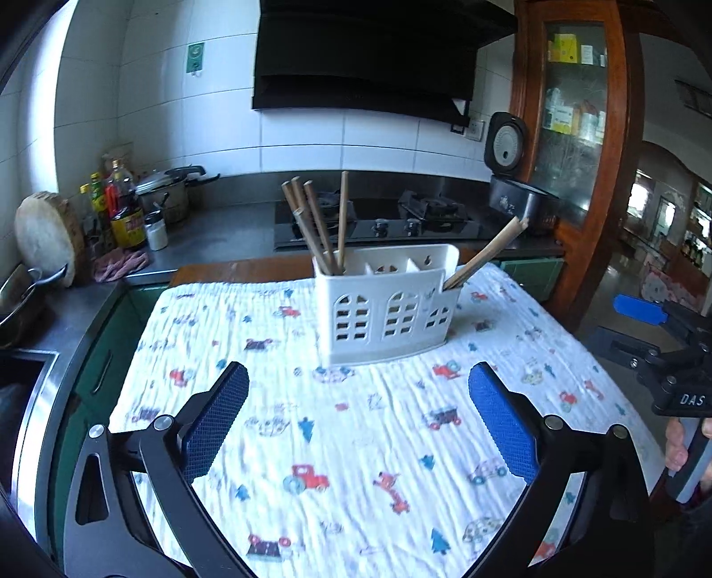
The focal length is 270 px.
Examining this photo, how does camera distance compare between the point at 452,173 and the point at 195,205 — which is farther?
the point at 452,173

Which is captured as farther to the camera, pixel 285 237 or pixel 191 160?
pixel 191 160

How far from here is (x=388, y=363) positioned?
0.38 metres

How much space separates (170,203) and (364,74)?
83.0 centimetres

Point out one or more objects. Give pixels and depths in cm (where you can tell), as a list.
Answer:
- white plastic utensil caddy (387, 307): 32.5 cm
- cartoon-print cloth (356, 445): 26.5 cm
- pot (165, 191)

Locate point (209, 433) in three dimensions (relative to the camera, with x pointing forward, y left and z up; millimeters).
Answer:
(70, 49, -48)

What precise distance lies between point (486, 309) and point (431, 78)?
0.94 metres

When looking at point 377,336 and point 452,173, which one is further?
point 452,173

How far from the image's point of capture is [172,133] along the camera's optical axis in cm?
77.1

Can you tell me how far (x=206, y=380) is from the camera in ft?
1.04

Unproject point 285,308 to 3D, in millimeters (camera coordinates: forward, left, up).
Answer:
(461, 128, -37)

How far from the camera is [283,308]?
18.14 inches

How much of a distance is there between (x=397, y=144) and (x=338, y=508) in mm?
1208

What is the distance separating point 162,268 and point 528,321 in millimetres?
855

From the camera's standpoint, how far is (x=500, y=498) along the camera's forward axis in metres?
0.20

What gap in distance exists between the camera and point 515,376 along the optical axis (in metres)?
0.35

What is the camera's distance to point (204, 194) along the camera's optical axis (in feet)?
3.05

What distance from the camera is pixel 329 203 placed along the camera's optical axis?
880mm
